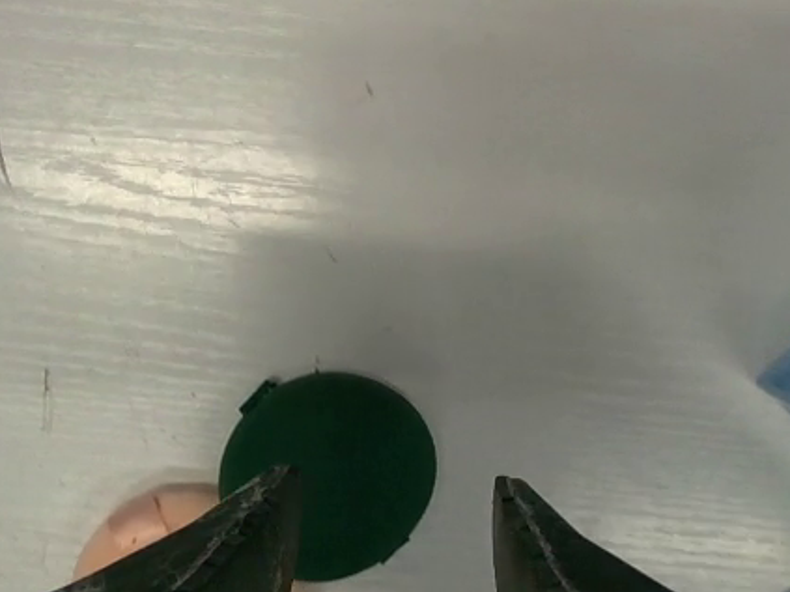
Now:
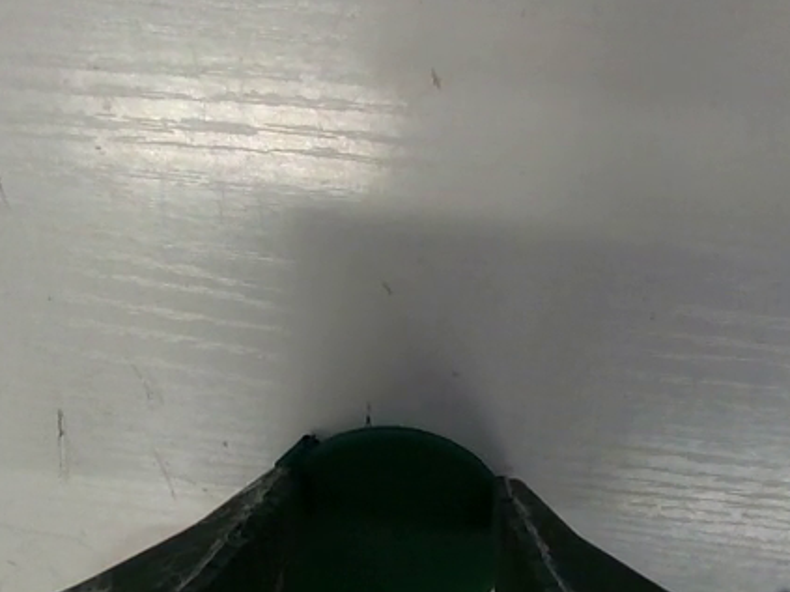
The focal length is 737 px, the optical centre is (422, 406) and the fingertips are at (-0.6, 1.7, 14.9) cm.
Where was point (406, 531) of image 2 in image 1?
[350, 459]
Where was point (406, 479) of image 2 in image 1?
[349, 414]
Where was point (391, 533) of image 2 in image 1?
[337, 461]
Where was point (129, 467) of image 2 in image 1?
[107, 417]
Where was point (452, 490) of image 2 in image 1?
[388, 422]
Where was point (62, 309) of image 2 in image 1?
[53, 278]
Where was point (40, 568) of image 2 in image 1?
[19, 516]
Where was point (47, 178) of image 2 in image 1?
[46, 165]
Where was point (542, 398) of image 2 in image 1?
[459, 347]
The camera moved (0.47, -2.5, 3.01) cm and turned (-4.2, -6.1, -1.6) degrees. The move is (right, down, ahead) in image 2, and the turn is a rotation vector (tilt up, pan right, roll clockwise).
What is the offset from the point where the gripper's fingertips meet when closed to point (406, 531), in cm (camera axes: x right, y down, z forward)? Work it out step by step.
In image 1: (350, 459)
Lens distortion: small
Without the rotation = (350, 459) rotated by (4.2, 6.1, 1.6) degrees = (428, 404)
Disparity in y = 404 − 531 = -127 px
Pixels from centre = 404 − 406 = -2 px
Depth = (focal length × move down − pixels from centre × move ahead) / disparity = (737 × (-2.5) − (-2) × 3.01) / (-127) = (-1842.5 − (-6.02)) / (-127) = -1836.48 / (-127) = 14.5 cm
Right of the camera = (x − centre x) × depth / focal length = (406 − 422) × 14.5 / 737 = -0.3 cm
Down from the camera = (y − centre y) × depth / focal length = (531 − 406) × 14.5 / 737 = 2.5 cm
Offset = (right, down, depth) − fingertips = (-0.3, 2.5, 14.5) − (-0.6, 1.7, 14.9) = (0.3, 0.8, -0.4) cm
If I closed now, would that point be between the fingertips? yes
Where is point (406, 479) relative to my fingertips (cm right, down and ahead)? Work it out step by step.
In image 1: (349, 414)
Lens distortion: small
Without the rotation = (349, 414) rotated by (4.2, 6.1, 1.6) degrees = (428, 359)
Disparity in y = 359 − 479 = -120 px
Pixels from centre = 359 − 406 = -47 px
Depth = (focal length × move down − pixels from centre × move ahead) / disparity = (737 × (-2.5) − (-47) × 3.01) / (-120) = (-1842.5 − (-141.47)) / (-120) = -1701.03 / (-120) = 14.2 cm
Right of the camera = (x − centre x) × depth / focal length = (406 − 422) × 14.2 / 737 = -0.3 cm
Down from the camera = (y − centre y) × depth / focal length = (479 − 406) × 14.2 / 737 = 1.4 cm
Offset = (right, down, depth) − fingertips = (-0.3, 1.4, 14.2) − (-0.6, 1.7, 14.9) = (0.3, -0.3, -0.7) cm
If I closed now, would that point be between the fingertips? yes
